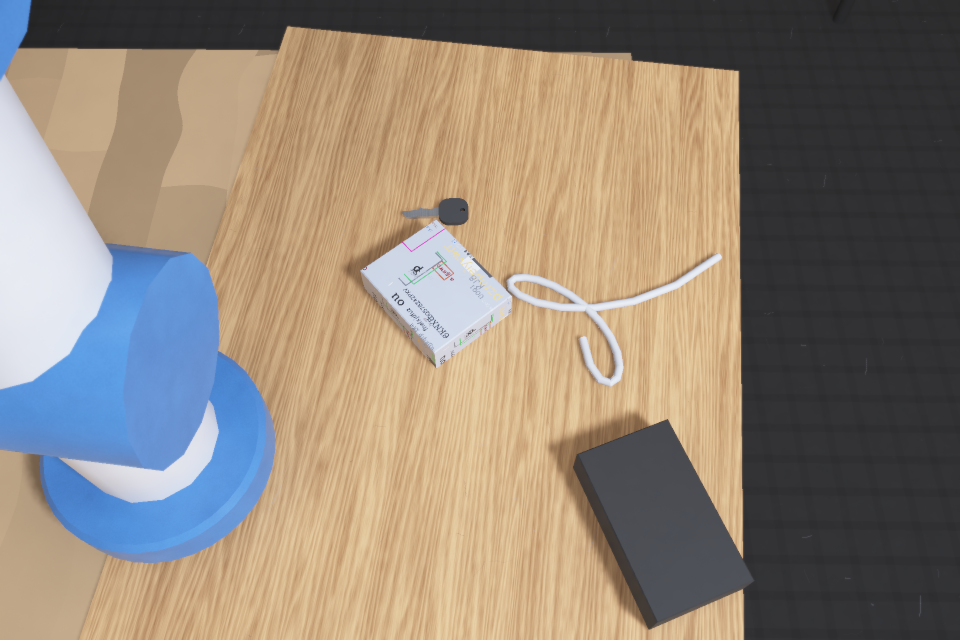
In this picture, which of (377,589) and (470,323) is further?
(470,323)

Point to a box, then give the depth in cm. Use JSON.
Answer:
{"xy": [660, 524], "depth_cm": 51.9}

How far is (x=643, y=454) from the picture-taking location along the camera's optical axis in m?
0.54

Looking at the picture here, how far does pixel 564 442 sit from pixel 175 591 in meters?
0.26

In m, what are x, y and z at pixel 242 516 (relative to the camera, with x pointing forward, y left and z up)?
(0.540, 0.151, -0.125)

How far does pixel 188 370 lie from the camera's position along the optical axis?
1.426 ft

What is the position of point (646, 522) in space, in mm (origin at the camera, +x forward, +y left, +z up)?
(519, -102, -124)

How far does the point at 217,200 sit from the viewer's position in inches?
26.36

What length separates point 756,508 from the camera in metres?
1.35

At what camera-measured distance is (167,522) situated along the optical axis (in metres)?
0.51

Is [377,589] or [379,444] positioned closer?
[377,589]

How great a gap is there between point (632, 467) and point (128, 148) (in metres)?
0.48

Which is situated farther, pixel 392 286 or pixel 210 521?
pixel 392 286

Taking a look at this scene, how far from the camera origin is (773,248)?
62.39 inches

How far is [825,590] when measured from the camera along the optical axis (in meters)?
1.29

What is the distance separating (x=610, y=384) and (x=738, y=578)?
151mm

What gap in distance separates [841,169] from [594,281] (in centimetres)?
124.3

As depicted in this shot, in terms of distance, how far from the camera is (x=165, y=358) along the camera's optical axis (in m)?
0.41
